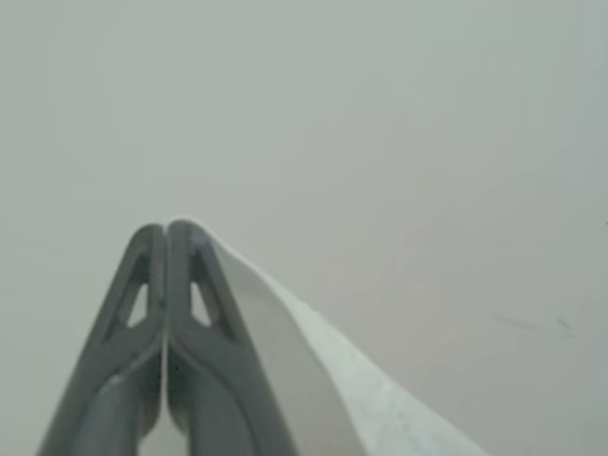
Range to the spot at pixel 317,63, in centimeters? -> 50.6cm, roughly.
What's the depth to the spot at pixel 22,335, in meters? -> The spot at pixel 22,335 sits about 0.386m away.
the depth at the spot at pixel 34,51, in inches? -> That's 15.9in.
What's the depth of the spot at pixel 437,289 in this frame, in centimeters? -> It's 53.6cm away.
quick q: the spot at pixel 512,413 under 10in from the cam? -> nope
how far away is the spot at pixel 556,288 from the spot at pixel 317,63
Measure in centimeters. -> 27.5cm or so.
